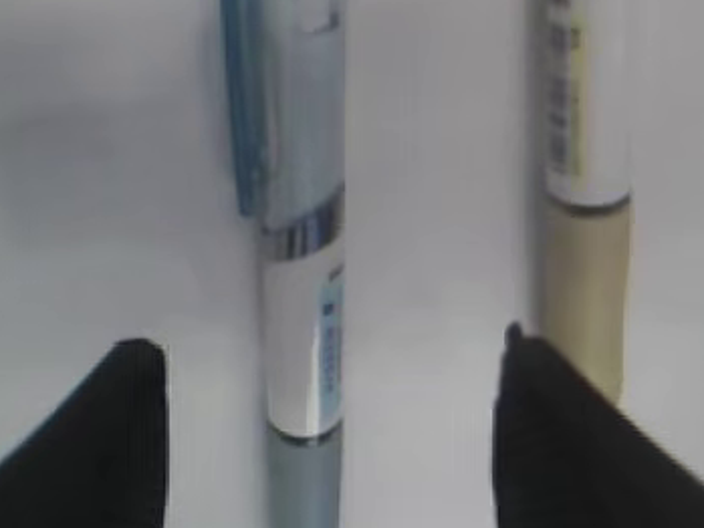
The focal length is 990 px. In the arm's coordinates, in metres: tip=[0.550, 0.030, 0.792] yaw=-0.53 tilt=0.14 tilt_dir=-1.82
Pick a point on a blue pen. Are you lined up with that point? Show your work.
Blue pen: at (303, 307)
Spot straight below the gripper: (324, 302)
Offset right in the picture ≈ -0.003 m
Offset up in the picture ≈ -0.002 m
Picture right, in the arm's axes = (cos(yaw), sin(yaw)) = (cos(-0.53), sin(-0.53)) = (0.863, -0.506)
Picture up, in the arm's axes = (-sin(yaw), cos(yaw)) = (0.506, 0.863)
Move = offset right × picture right + offset up × picture up = -0.003 × (0.863, -0.506) + (-0.002) × (0.506, 0.863) = (-0.004, 0.000) m
Goal = tip + move = (0.550, 0.030) + (-0.004, 0.000) = (0.546, 0.030) m
Distance to move = √((-0.004)² + 0.000²) = 0.004 m
Lined up (within 0.02 m)? 0.004 < 0.02, so yes
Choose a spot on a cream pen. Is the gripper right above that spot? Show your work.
Cream pen: at (585, 103)
Spot straight below the gripper: (324, 302)
Offset right in the picture ≈ 0.033 m
Offset up in the picture ≈ 0.030 m
Picture right, in the arm's axes = (cos(yaw), sin(yaw)) = (cos(-0.53), sin(-0.53)) = (0.863, -0.506)
Picture up, in the arm's axes = (-sin(yaw), cos(yaw)) = (0.506, 0.863)
Move = offset right × picture right + offset up × picture up = 0.033 × (0.863, -0.506) + 0.030 × (0.506, 0.863) = (0.044, 0.009) m
Goal = tip + move = (0.550, 0.030) + (0.044, 0.009) = (0.594, 0.039) m
Distance to move = √(0.044² + 0.009²) = 0.045 m
Lined up (within 0.02 m)? 0.045 ≥ 0.02, so no
